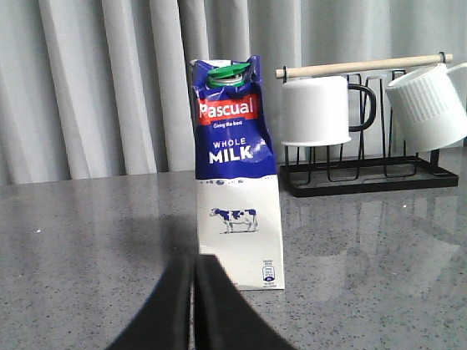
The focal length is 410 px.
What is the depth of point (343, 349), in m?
0.284
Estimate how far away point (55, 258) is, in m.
0.462
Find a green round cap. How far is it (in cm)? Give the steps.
Position in the image: (226, 72)
Edge pixels: (208, 75), (245, 67)
Size in pixels = √((245 − 208)² + (75 − 67)²) = 38 px
Physical size ≈ 3.0 cm
Depth = focal length × physical size / size in pixels = 410 × 3.0 / 38 = 32.4 cm
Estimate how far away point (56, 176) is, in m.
0.814
